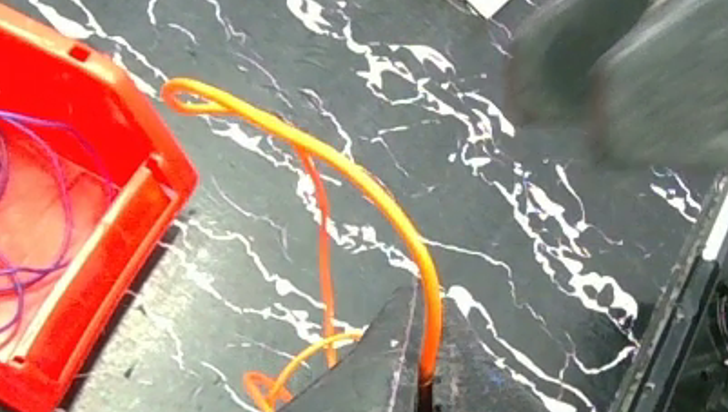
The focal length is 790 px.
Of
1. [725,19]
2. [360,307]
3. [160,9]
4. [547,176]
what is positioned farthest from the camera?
[547,176]

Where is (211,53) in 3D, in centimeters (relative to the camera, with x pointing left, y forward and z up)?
(7.7, 41.4, 7.8)

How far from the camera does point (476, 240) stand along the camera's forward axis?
1.381 ft

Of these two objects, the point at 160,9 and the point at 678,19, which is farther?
the point at 160,9

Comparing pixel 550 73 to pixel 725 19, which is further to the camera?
pixel 550 73

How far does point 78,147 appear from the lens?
350mm

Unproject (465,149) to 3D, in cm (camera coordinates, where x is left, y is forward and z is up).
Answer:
(-5.9, 44.3, 3.2)

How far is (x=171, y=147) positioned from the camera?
1.095 ft

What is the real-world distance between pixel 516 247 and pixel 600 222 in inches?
2.45

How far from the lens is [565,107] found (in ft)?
0.36

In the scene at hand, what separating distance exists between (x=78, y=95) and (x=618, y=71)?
27.7 centimetres

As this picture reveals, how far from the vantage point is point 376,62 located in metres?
0.45

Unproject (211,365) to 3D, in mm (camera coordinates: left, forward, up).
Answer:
(66, 350, -70)

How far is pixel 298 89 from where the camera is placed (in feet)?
1.39

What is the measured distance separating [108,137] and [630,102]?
28.9 centimetres

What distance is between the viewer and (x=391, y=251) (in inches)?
15.80

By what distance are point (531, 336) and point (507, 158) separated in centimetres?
10.5

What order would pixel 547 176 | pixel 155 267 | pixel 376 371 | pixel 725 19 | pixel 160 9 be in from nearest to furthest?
pixel 725 19 → pixel 376 371 → pixel 155 267 → pixel 160 9 → pixel 547 176

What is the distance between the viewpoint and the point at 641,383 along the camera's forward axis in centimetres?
41.5

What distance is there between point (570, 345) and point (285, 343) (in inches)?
6.09

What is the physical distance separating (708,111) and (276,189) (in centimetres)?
32.7

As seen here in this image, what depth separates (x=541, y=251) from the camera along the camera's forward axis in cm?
43.2

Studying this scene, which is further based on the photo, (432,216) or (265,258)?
(432,216)
